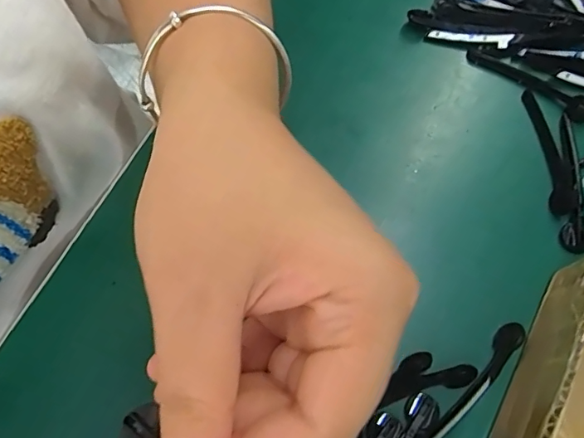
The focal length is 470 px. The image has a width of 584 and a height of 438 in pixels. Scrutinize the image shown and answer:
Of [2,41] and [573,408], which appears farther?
[573,408]

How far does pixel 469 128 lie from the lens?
25.4 cm

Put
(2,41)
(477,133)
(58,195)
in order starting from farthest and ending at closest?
1. (477,133)
2. (58,195)
3. (2,41)

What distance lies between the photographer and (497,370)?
8.28 inches

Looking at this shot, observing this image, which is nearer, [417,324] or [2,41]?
[2,41]

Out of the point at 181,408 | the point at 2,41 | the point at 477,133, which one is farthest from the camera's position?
the point at 477,133

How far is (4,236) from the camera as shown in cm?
21.0

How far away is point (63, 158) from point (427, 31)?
205 millimetres

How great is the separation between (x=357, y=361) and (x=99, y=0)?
251 millimetres

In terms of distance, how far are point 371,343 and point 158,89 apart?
0.439 ft

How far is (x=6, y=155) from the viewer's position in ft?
0.612

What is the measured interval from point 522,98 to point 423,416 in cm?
17.6

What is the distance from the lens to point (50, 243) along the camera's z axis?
0.245 metres

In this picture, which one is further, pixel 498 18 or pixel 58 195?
pixel 498 18

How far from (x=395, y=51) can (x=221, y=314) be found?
0.718 ft

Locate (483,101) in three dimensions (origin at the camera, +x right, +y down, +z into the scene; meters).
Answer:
(0.106, -0.065, 0.259)

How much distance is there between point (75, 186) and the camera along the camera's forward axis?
0.761 feet

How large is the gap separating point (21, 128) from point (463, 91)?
21.7 centimetres

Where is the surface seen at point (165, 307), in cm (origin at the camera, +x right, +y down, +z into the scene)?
(-3.1, 2.2, 11.9)

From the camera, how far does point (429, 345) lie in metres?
0.216

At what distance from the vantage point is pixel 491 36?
0.262m

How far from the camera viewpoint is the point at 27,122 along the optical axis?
0.189m

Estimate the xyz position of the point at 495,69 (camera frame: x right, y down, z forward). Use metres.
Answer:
(0.115, -0.084, 0.263)
